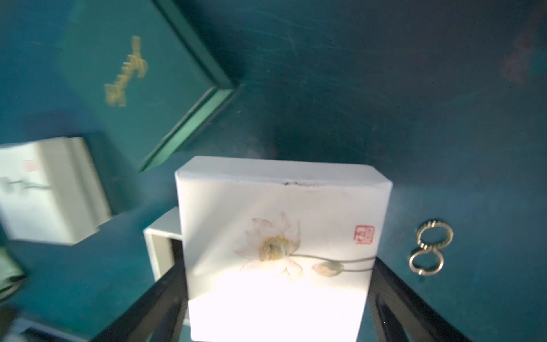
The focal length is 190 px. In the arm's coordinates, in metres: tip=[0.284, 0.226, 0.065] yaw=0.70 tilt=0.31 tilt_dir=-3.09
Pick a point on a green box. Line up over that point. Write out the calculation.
Green box: at (137, 63)
Where the gripper would land: (273, 275)
Error right in the image ≈ -0.083 m
Error up in the image ≈ 0.096 m
Image right, in the arm's axes = (cos(yaw), sin(yaw)) = (cos(0.70), sin(0.70)) = (0.765, 0.644)
Image up, in the arm's axes = (-sin(yaw), cos(yaw)) = (-0.644, 0.765)
Move = error right × image right + error up × image up = -0.083 × (0.765, 0.644) + 0.096 × (-0.644, 0.765) = (-0.125, 0.020) m
Target = tip + move = (0.284, 0.226) + (-0.125, 0.020) = (0.159, 0.246) m
Length of the move = √((-0.125)² + 0.020²) = 0.127 m
Already lined up (within 0.02 m)? 0.127 ≥ 0.02, so no
